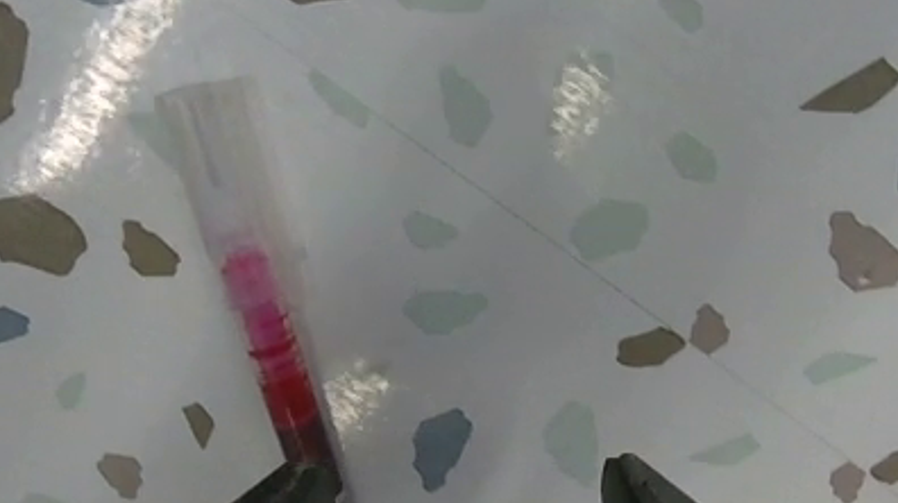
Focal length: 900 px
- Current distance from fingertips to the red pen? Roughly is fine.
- 8 cm
